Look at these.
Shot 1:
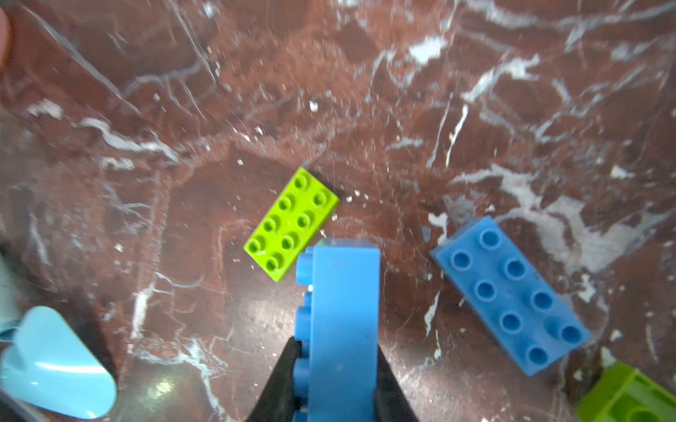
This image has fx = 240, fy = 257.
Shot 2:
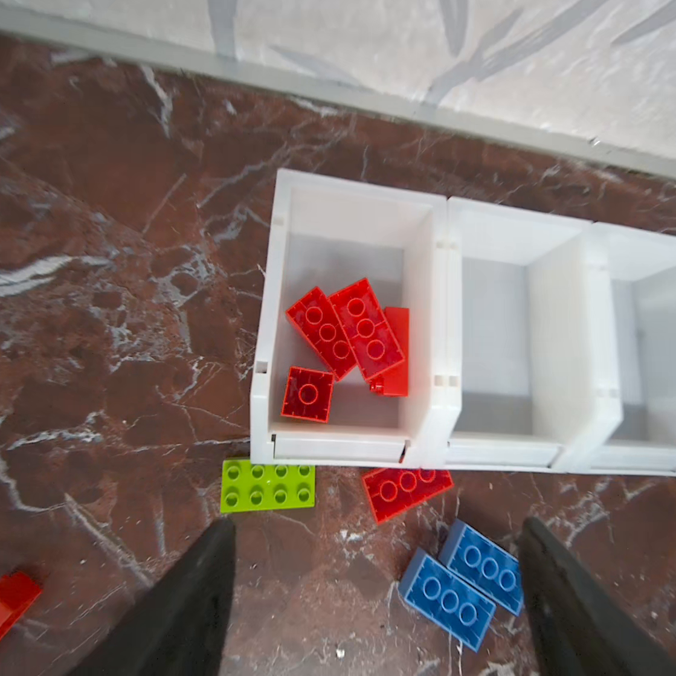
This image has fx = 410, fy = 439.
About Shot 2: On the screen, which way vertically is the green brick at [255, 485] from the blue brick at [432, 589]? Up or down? up
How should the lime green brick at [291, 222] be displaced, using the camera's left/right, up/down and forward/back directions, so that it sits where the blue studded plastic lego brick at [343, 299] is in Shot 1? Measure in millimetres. right: 28 mm, down: 17 mm, back: 83 mm
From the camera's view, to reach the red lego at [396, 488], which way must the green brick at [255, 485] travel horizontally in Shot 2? right
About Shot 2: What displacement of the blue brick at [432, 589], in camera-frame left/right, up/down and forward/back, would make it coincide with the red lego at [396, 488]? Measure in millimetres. left: 26 mm, up: 67 mm, forward: 5 mm
